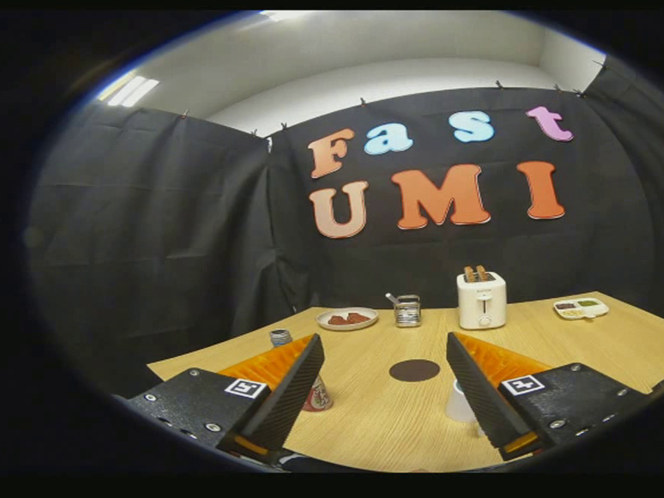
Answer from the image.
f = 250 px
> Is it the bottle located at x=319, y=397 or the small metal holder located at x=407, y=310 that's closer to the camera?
the bottle
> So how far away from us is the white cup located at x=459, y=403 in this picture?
roughly 0.217 m
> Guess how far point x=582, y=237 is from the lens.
roughly 0.563 m
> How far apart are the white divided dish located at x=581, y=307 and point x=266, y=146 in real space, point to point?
roughly 1.736 m
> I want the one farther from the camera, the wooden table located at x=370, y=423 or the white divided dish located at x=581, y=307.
the white divided dish
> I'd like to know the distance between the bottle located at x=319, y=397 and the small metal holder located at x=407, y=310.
roughly 0.455 m
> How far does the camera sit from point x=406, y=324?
roughly 0.684 m
